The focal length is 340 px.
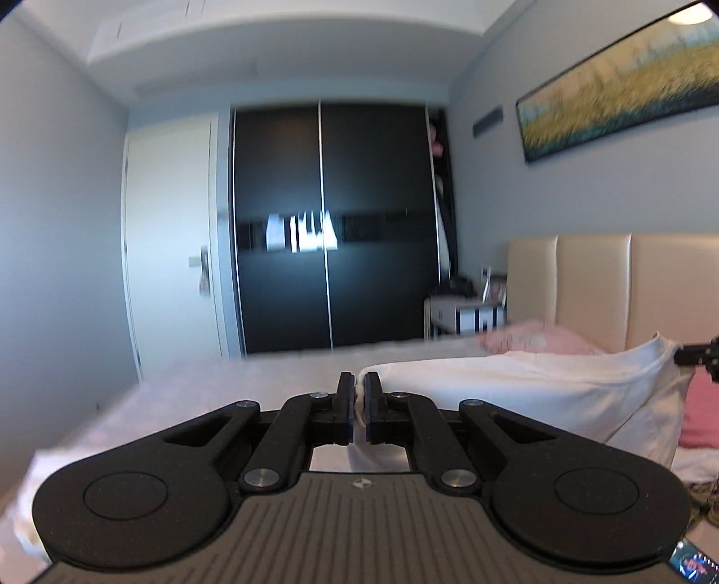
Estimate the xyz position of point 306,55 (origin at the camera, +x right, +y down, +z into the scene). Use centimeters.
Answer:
(-39.1, -175.1, 193.7)

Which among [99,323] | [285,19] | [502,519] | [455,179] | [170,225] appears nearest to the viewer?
[502,519]

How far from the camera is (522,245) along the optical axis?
171.1cm

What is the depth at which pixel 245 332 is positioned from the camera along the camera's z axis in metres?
2.54

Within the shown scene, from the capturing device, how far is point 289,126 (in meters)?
2.41

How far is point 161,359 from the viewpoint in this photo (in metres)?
2.42

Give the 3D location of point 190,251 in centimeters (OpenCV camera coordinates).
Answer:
(-132.4, -36.4, 236.4)

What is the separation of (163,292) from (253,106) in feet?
5.50

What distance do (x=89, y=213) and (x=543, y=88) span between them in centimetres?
298.6

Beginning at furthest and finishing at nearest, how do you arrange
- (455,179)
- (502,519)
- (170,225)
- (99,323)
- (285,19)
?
(455,179) > (170,225) > (99,323) > (285,19) > (502,519)

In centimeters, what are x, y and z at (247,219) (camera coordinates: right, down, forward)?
(-87.3, -61.3, 245.7)

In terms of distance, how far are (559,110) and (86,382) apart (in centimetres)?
321.9

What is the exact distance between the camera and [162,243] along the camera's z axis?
7.599 feet

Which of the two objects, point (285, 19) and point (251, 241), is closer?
point (285, 19)

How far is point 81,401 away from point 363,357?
1863 mm

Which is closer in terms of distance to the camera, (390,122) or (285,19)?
(285,19)

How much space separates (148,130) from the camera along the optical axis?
2163 mm

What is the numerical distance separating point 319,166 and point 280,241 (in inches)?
26.42

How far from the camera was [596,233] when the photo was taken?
1.23 metres

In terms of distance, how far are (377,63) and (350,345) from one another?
2261 millimetres

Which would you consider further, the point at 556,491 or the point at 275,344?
the point at 275,344

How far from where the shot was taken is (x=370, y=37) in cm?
174.8

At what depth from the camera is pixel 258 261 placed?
2.50 m
